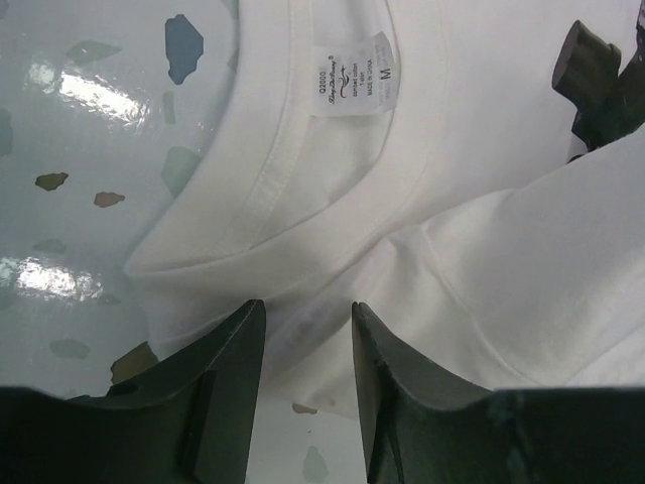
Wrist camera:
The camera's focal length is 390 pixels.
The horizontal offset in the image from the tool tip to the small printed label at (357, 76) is 2.0 cm right.
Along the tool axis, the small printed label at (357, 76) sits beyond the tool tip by 6.8 cm.
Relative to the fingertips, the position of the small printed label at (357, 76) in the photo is higher.
